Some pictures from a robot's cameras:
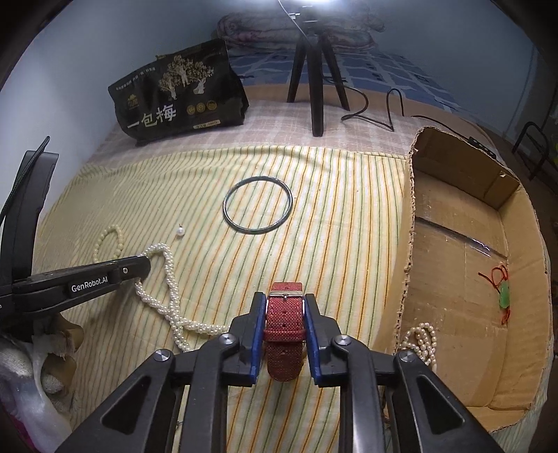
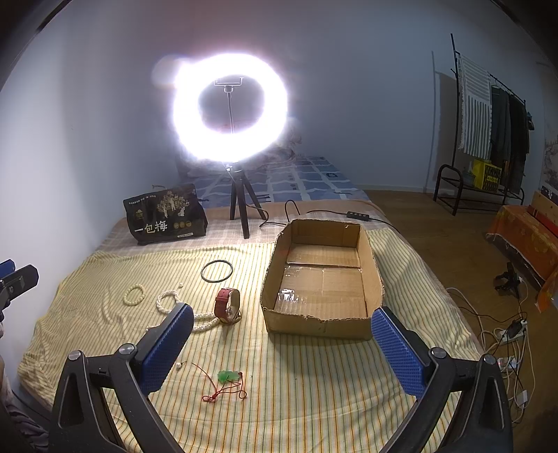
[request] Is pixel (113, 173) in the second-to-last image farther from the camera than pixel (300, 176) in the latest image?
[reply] No
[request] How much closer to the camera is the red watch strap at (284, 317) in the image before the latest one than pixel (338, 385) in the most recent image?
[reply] 121 millimetres
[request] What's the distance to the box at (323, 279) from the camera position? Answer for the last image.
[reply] 400 millimetres
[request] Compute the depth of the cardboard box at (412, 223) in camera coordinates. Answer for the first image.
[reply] 113 millimetres
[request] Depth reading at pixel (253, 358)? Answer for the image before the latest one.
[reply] 73 millimetres
